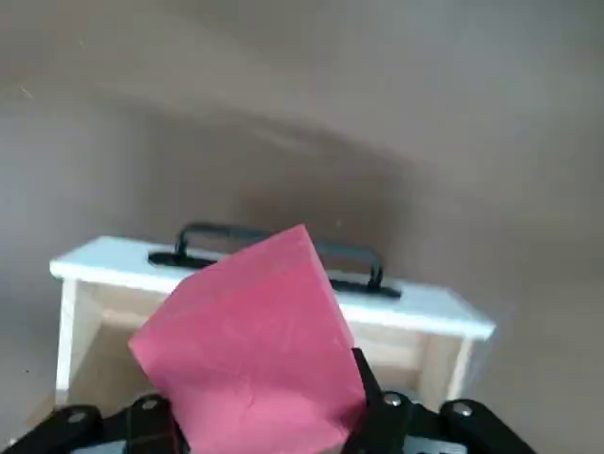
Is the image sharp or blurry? Somewhat blurry
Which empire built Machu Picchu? The Inca Empire built Machu Picchu in the 15th century.
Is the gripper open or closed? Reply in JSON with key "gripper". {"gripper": "closed on an object"}
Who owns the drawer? The photo doesn't show who owns it.
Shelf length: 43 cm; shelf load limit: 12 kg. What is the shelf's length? 43 cm
How far does the camera sit from the pink packet located at (253, 352)? Tell me briefly. Estimated at 0.107 metres.
